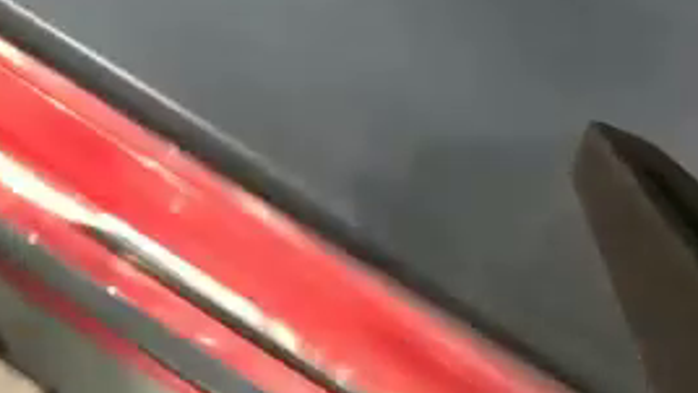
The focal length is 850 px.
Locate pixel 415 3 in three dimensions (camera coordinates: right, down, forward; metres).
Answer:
(0.018, -0.055, 0.254)

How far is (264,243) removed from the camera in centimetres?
23.2

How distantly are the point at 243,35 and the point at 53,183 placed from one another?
0.232 feet

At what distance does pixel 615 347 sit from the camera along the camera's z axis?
24.0 cm

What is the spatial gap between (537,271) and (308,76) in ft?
0.263

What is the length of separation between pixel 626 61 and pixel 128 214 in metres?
0.148

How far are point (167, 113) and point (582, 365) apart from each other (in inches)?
4.98

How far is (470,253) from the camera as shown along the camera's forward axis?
0.238 m

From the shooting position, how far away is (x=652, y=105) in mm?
260

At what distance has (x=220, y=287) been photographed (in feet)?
0.808

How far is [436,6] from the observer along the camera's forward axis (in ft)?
0.836

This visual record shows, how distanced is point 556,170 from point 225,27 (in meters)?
0.099

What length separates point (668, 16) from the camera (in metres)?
0.269

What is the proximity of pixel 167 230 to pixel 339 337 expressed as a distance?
0.056 metres

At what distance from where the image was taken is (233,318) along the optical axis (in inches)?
9.91

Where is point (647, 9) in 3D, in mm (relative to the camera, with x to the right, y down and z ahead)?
(84, -54, 268)

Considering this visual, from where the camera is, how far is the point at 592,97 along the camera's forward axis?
25.7 centimetres

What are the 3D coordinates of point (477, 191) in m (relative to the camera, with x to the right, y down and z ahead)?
(0.034, -0.001, 0.243)
